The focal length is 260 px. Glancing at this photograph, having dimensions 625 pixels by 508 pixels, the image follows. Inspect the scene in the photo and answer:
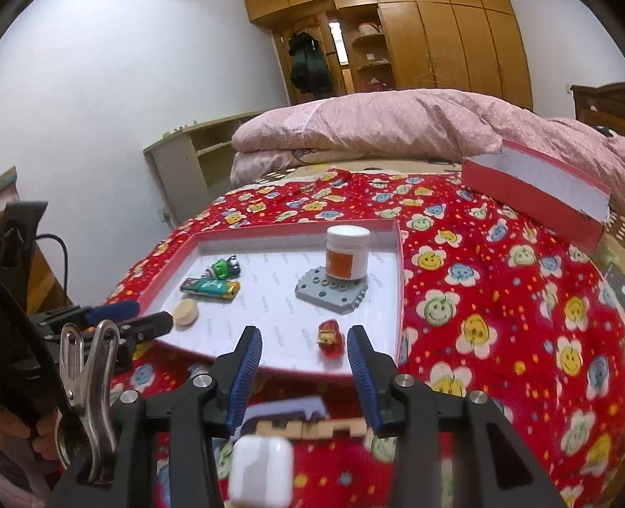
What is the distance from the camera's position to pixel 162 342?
19.4 centimetres

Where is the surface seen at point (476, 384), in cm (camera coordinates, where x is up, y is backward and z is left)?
(-9.1, -13.8, -11.9)

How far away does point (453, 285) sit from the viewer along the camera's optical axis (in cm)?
21.2

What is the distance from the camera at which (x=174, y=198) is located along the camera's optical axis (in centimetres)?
141.9

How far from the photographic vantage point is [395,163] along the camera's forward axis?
2.070 ft

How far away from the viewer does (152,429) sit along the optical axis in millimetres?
54

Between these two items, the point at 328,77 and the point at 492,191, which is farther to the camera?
the point at 328,77

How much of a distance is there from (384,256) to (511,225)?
6.91 inches

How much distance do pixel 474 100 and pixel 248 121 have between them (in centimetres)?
79.2

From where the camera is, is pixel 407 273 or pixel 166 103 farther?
pixel 166 103

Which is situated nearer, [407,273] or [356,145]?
[407,273]

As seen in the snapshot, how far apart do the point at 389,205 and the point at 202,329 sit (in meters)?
0.311

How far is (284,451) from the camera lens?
125mm

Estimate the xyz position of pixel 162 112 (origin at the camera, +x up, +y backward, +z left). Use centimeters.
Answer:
(96.3, -129.5, 98.8)

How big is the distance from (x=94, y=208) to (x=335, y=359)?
56.16 inches

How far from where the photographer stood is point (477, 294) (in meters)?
0.194

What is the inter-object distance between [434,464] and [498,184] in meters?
0.413

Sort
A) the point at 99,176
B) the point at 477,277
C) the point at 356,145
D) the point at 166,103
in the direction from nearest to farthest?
1. the point at 477,277
2. the point at 356,145
3. the point at 99,176
4. the point at 166,103

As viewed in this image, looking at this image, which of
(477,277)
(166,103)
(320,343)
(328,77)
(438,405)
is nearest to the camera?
(438,405)

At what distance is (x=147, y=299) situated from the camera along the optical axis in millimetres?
258

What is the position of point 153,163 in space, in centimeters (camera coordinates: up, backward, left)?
(58.0, -130.2, 98.9)

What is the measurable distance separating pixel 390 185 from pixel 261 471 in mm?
474

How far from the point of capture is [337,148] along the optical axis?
713 millimetres
